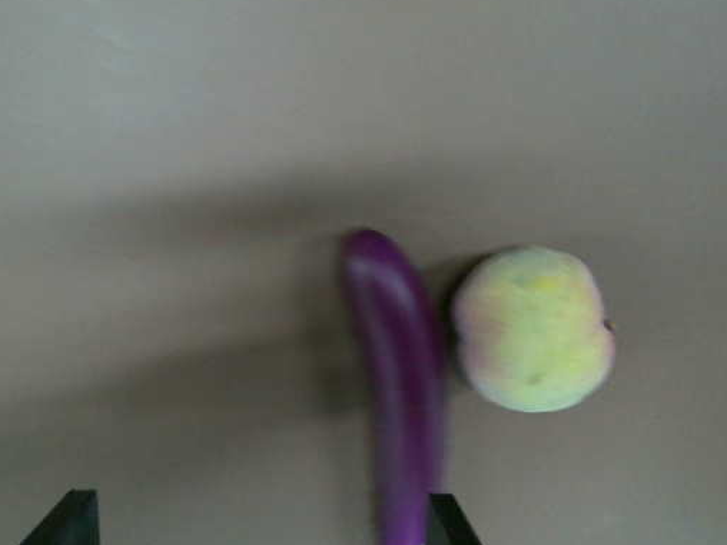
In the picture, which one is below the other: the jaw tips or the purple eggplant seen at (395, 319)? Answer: The jaw tips appear below the purple eggplant seen at (395, 319) in the picture.
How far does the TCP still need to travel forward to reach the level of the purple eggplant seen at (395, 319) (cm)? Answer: 10.7 centimeters more.
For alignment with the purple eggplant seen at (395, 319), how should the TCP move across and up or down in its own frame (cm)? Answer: Go 5.7 centimeters right and 4.1 centimeters up.
